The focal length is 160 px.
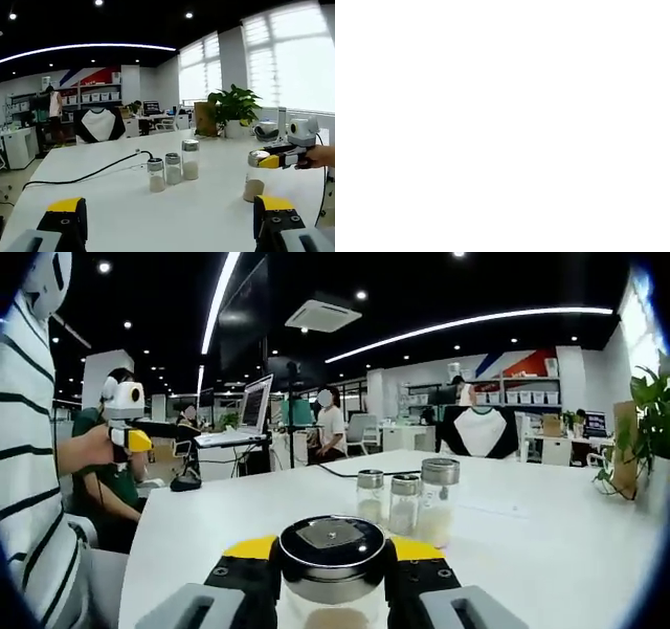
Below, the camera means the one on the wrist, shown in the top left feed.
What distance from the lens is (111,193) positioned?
1.303 feet

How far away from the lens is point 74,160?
2.193 ft

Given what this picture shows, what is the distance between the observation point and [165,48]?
149.27 inches

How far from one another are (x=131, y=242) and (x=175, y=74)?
4.714 meters

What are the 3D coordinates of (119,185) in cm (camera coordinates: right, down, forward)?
(-15.1, 18.5, 44.6)

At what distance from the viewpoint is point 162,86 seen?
17.299ft

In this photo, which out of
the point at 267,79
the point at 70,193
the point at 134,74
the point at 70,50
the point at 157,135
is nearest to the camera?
the point at 70,193

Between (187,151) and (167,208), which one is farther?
(187,151)

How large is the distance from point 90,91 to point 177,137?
14.665 feet

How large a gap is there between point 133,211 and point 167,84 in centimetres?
498.1

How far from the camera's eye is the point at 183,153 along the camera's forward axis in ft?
1.535

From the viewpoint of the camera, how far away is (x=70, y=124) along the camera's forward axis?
4.177m

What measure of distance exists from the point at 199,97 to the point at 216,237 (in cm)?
369.1

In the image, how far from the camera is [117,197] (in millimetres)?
376

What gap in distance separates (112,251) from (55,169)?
0.533m

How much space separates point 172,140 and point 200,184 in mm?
609

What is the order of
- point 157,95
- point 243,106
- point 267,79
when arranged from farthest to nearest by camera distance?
point 157,95 > point 267,79 > point 243,106

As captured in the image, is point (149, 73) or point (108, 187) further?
point (149, 73)

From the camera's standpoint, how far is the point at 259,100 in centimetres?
230.8

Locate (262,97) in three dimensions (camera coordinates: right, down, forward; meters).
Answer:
(1.595, -0.490, 2.232)

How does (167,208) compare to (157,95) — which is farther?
(157,95)

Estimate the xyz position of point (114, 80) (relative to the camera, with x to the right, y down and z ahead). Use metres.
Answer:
(-1.760, -1.507, 4.791)

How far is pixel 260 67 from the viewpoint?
85.19 inches
